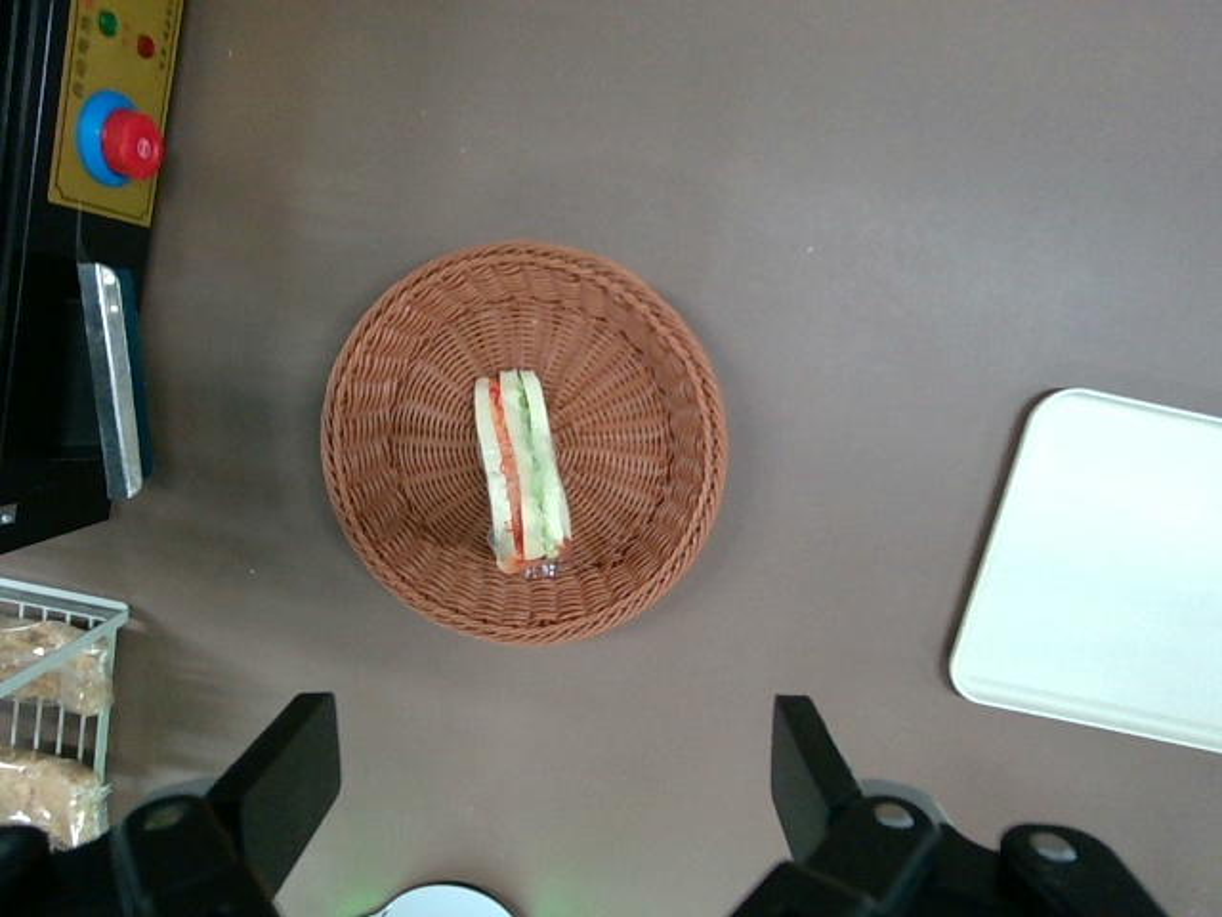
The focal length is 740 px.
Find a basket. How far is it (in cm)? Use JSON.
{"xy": [382, 447], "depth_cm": 57.8}
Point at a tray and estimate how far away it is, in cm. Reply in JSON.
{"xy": [1072, 633], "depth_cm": 59.4}
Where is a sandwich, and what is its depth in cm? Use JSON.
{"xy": [522, 472], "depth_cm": 50.8}
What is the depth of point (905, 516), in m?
0.584
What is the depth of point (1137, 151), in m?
0.530
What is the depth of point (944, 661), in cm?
60.5
